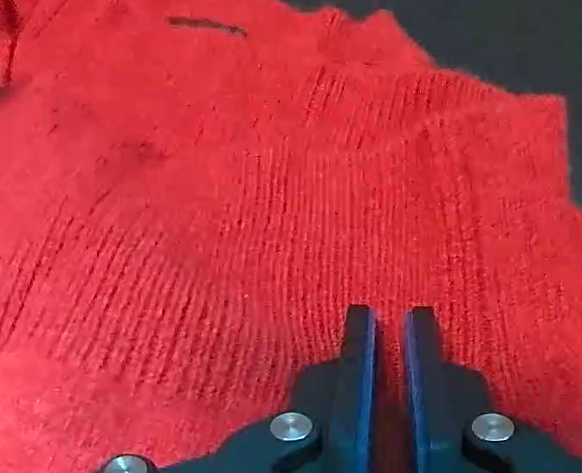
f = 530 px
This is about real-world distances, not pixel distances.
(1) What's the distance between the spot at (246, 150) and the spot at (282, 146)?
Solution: That's roughly 0.012 meters.
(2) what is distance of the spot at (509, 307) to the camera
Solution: 0.137 meters or so.
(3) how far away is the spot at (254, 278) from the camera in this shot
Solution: Around 0.147 meters.
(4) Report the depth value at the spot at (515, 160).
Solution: It's 0.167 meters away.
